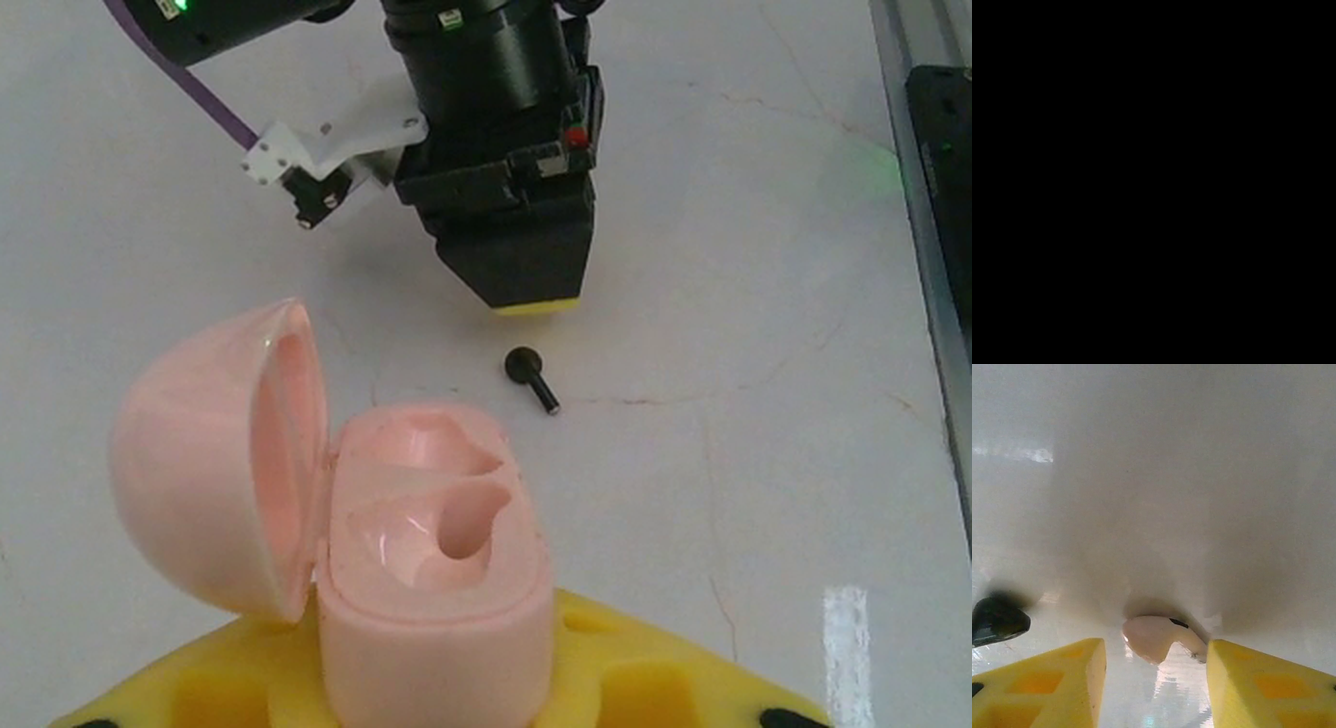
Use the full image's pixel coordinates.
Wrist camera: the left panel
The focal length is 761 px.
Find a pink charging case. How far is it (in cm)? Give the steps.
Pixel: (429, 565)
Edges: (186, 343), (533, 720)
Span in the image = √((533 - 186)² + (720 - 343)²) = 512 px
Real span ≈ 4.7 cm
Depth = focal length · real span / span in the image = 761 · 4.7 / 512 = 7.0 cm
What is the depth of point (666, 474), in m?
0.291
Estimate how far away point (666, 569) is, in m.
0.267
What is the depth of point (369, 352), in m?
0.338
